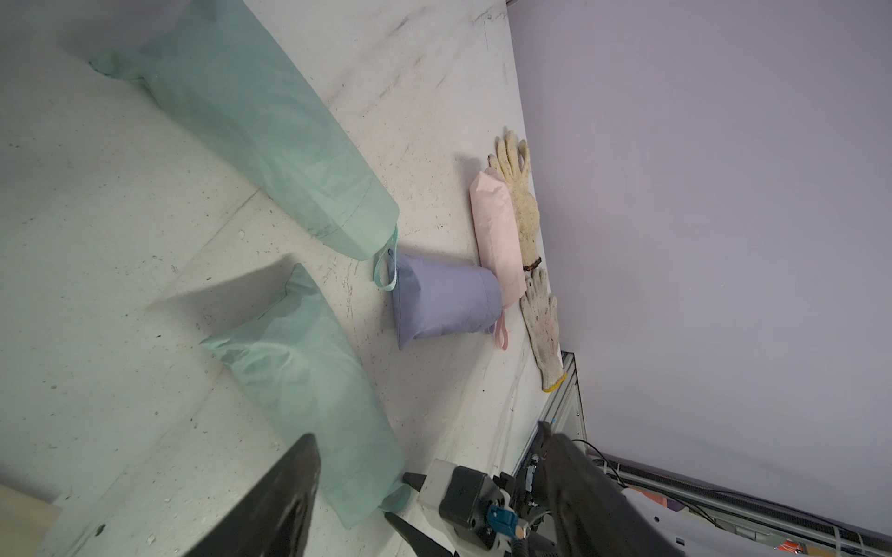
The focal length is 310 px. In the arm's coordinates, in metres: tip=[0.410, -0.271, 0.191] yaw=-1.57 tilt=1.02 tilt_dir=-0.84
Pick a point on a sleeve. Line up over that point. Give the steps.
Sleeve: pixel (299, 377)
Going straight down, the gripper lands at: (250, 387)
Gap right in the image ≈ 0.024 m
Gap up in the image ≈ 0.004 m
Image right, in the arm's axes = (cos(yaw), sin(yaw)) = (cos(-1.57), sin(-1.57)) = (0.001, -1.000)
Image up, in the arm's axes = (-sin(yaw), cos(yaw)) = (1.000, 0.001)
Move = gap right · image right + gap up · image up = 0.024 · (0.001, -1.000) + 0.004 · (1.000, 0.001) = (0.004, -0.024) m
Goal = tip + move = (0.410, -0.271) + (0.004, -0.024) = (0.414, -0.295) m
Distance to move = √(0.004² + (-0.024)²) = 0.024 m
Lined up to begin with (within 0.02 m)? 0.024 ≥ 0.02, so no
